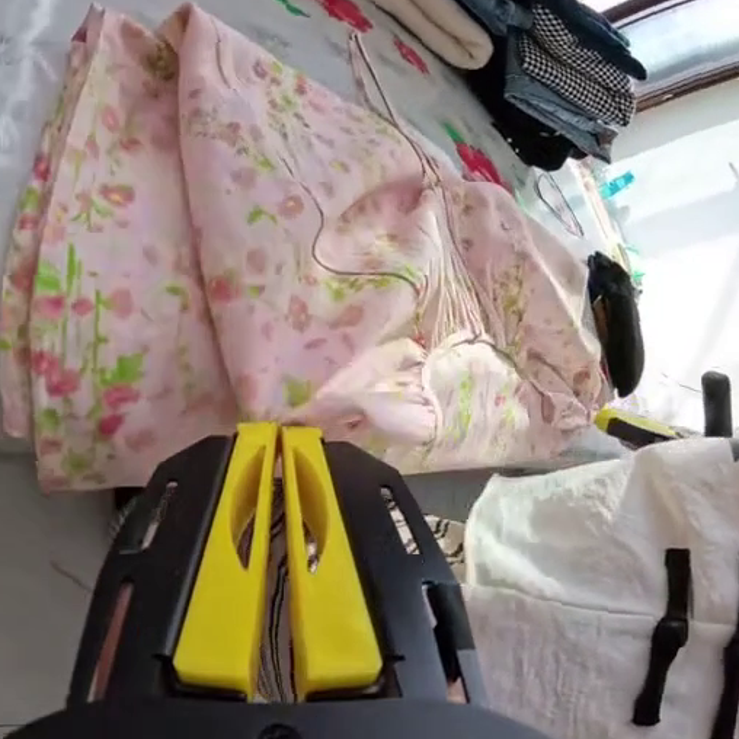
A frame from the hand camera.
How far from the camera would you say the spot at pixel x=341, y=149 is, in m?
0.284

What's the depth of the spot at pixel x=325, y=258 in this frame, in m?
0.230

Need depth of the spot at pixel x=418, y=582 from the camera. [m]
0.073

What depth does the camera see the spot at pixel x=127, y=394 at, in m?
0.146

